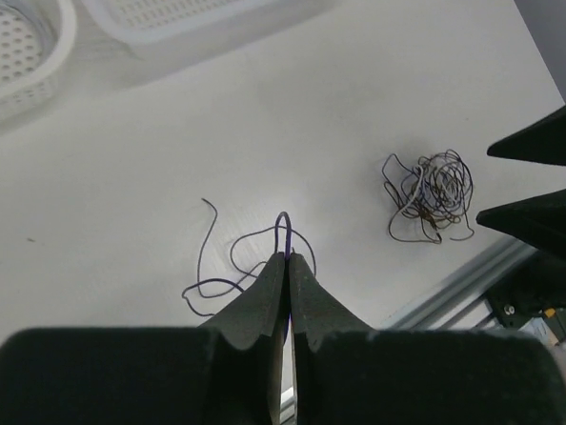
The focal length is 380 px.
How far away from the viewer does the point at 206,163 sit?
0.44 metres

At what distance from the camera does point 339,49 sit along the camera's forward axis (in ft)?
1.70

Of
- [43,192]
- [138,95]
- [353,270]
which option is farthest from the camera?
[353,270]

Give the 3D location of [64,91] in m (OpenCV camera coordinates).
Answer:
(-0.237, -0.130, 0.402)

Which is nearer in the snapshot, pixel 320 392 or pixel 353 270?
pixel 320 392

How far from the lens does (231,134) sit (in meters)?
0.45

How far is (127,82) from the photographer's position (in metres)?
0.42

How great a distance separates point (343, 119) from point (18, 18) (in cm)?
38.1

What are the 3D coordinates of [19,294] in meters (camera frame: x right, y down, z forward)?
(-0.259, 0.081, 0.362)

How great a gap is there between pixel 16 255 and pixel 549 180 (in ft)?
2.44

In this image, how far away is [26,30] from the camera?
396 mm

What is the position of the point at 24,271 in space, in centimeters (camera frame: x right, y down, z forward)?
(-25.7, 5.8, 36.6)

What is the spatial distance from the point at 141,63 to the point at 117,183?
5.68 inches

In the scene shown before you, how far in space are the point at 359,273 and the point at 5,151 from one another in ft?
1.35

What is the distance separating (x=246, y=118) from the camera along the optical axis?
1.507 ft

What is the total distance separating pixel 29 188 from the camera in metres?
0.38

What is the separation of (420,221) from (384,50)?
25.2 cm

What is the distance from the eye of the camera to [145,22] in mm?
437

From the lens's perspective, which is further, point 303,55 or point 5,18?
point 303,55

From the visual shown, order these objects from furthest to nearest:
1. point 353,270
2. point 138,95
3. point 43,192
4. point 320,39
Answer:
point 320,39, point 353,270, point 138,95, point 43,192

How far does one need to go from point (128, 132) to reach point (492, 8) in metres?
0.63

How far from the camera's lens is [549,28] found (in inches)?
26.36

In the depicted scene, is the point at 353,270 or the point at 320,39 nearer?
the point at 353,270
